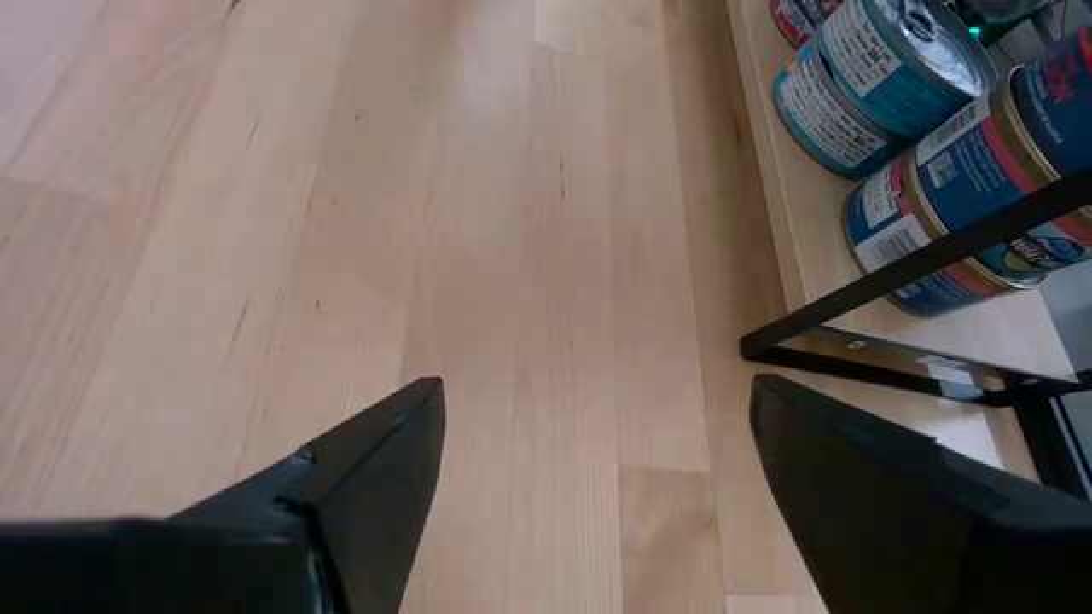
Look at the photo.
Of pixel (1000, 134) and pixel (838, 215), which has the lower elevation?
The one that's lower is pixel (838, 215).
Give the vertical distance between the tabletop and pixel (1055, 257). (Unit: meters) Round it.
Pixel (1055, 257) is 0.11 meters above the tabletop.
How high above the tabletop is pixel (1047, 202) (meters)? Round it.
Pixel (1047, 202) is 0.14 meters above the tabletop.
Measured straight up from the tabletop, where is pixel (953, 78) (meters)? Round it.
Relative to the tabletop, the height of pixel (953, 78) is 0.11 meters.
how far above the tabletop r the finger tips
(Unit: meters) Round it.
To bring its tips level with the tabletop, the hand must descend 0.11 meters.
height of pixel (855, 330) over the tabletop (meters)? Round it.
Relative to the tabletop, the height of pixel (855, 330) is 0.04 meters.
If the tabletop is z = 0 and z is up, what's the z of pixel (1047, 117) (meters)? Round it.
Relative to the tabletop, the height of pixel (1047, 117) is 0.14 meters.
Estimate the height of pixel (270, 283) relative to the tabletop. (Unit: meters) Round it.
Measured up from the tabletop, pixel (270, 283) is at 0.00 meters.
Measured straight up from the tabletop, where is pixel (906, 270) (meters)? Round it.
Relative to the tabletop, the height of pixel (906, 270) is 0.09 meters.
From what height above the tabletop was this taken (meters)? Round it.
The camera is 0.21 meters above the tabletop.
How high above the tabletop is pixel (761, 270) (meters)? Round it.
Measured up from the tabletop, pixel (761, 270) is at 0.00 meters.
